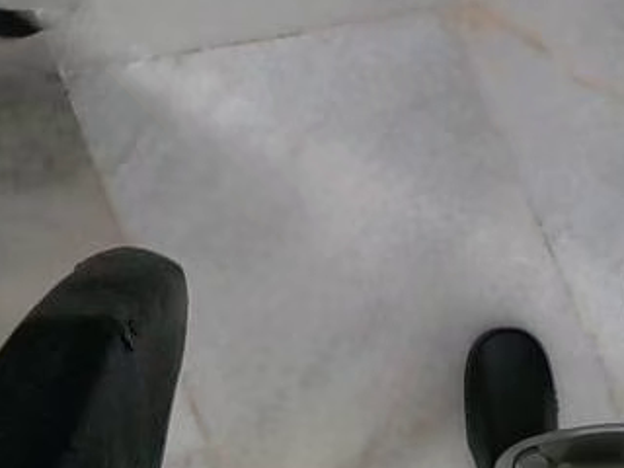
### how far is the spot at pixel (277, 439) from the spot at pixel (133, 289) in real life
I need it in mm.
Approx. 584 mm.

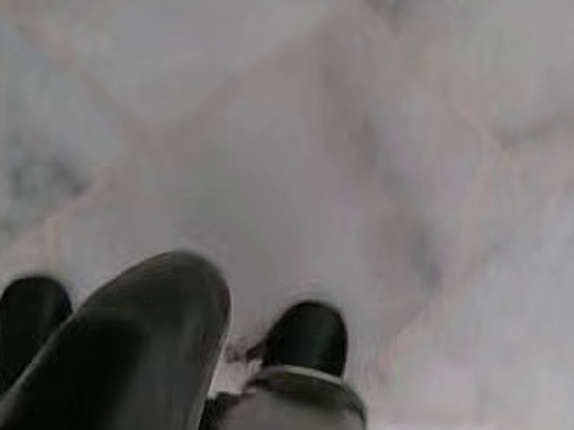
### how far is the spot at pixel (332, 150) from the spot at pixel (41, 192) in real life
I need it in mm.
Approx. 268 mm.

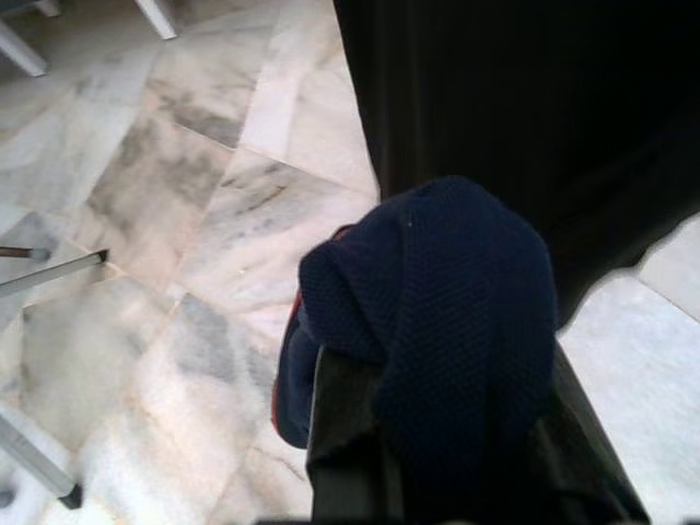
### how far is the spot at pixel (362, 473) from the spot at pixel (172, 399) in real life
I need it in mm.
Approx. 786 mm.

